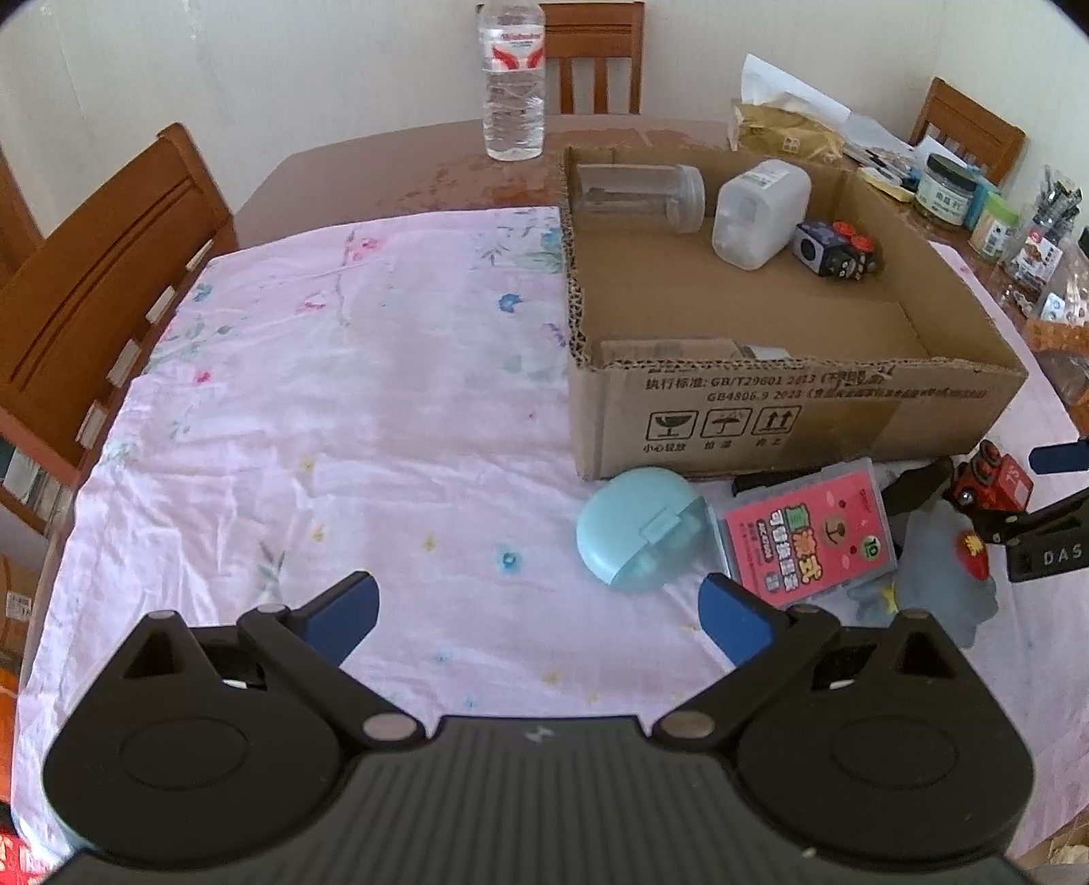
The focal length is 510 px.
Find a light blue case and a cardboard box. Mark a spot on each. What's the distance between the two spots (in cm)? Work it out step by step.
Light blue case: pixel (640, 537), depth ≈ 19.8 cm
Cardboard box: pixel (804, 415), depth ≈ 19.6 cm
Difference across the image ≈ 8.9 cm
Depth difference = 19.8 - 19.6 = 0.2 cm
Total distance = √(difference across the image² + depth difference²) = √(8.9² + 0.2²) = 8.9 cm
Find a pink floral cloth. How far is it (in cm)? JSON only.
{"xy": [339, 408], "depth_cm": 26.6}
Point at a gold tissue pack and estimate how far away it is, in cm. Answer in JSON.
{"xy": [789, 133], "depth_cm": 42.7}
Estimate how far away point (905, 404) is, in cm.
18.9
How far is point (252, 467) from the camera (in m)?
0.245
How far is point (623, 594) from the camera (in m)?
0.206
